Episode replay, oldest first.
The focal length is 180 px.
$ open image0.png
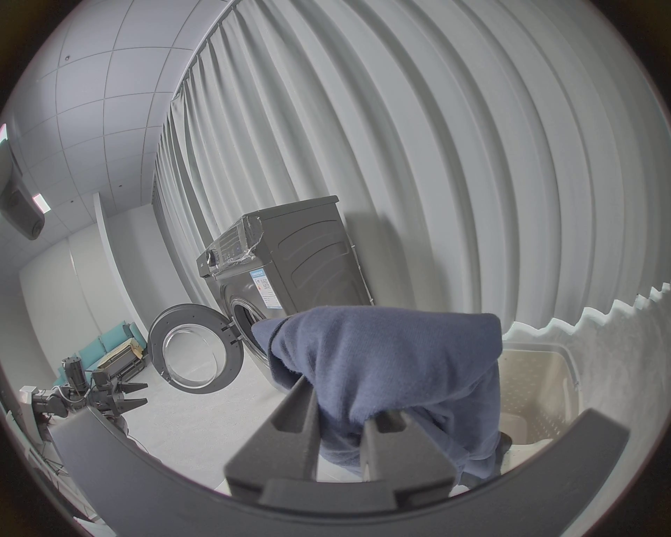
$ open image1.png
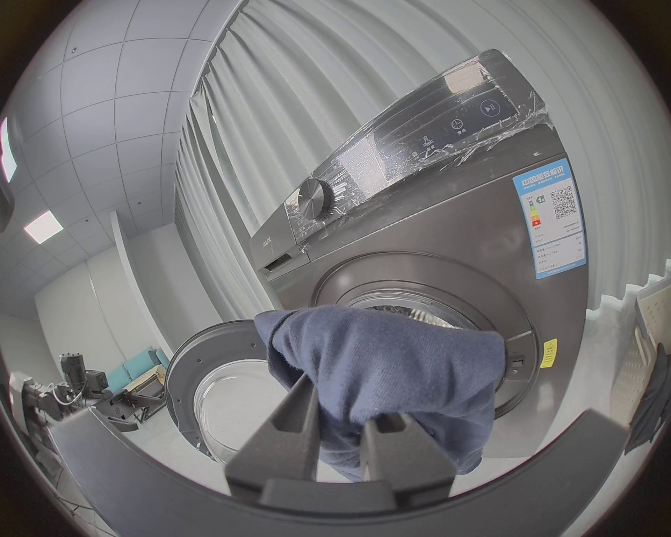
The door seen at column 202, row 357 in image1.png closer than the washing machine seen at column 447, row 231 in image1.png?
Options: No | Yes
No
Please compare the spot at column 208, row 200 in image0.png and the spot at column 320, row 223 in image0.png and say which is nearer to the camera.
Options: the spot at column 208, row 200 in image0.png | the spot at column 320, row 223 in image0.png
the spot at column 320, row 223 in image0.png
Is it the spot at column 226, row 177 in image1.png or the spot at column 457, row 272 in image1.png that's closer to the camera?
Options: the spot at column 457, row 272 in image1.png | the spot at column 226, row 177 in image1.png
the spot at column 457, row 272 in image1.png
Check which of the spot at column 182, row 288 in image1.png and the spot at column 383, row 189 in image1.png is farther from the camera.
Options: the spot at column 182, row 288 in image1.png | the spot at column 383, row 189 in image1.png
the spot at column 182, row 288 in image1.png
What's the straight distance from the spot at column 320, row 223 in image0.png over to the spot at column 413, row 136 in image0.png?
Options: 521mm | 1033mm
521mm
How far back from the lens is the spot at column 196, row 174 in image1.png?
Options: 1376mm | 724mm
1376mm
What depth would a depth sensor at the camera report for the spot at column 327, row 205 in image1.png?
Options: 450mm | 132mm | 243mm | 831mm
243mm
